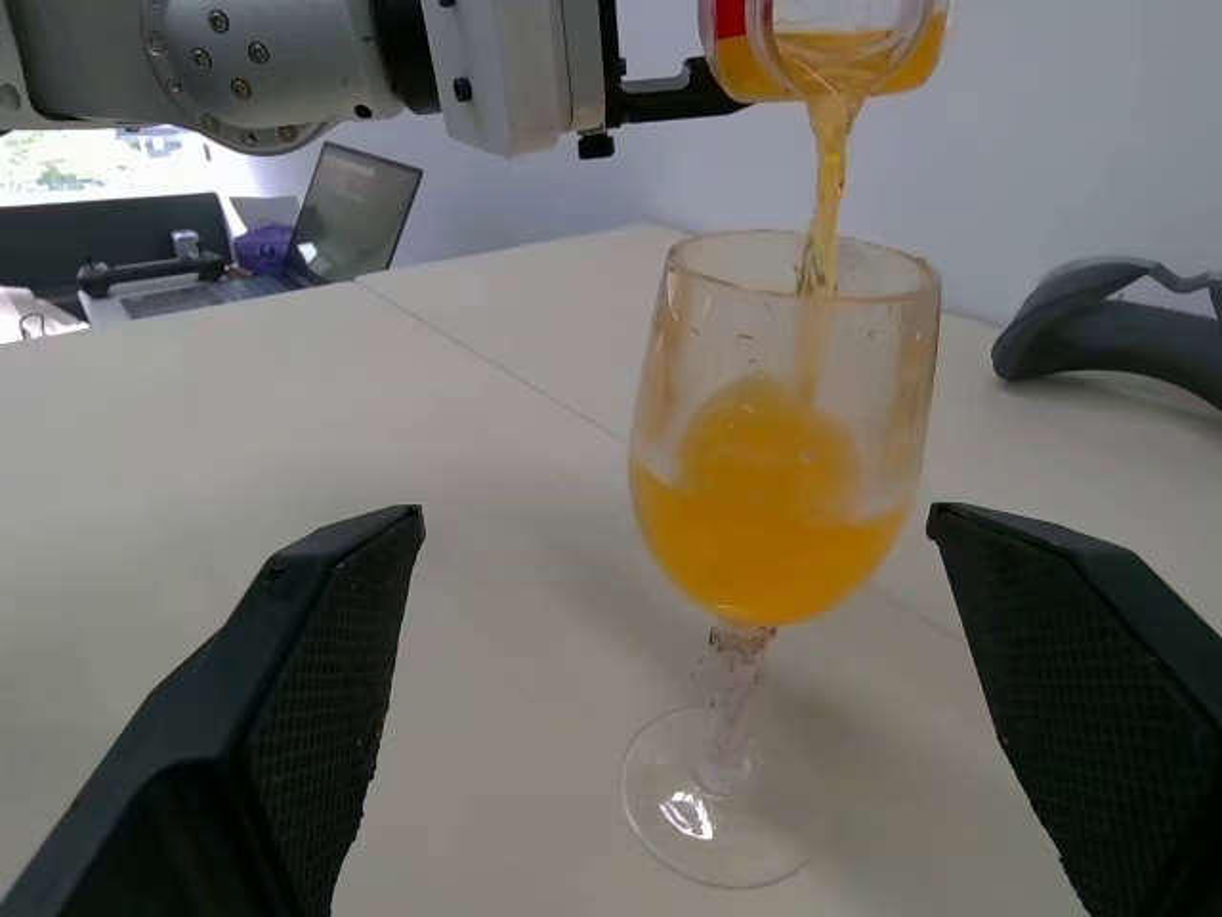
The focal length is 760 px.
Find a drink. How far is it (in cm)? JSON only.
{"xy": [760, 533], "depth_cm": 15.9}
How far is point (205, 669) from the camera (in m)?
0.063
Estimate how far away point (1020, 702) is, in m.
0.081
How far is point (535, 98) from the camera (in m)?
0.192
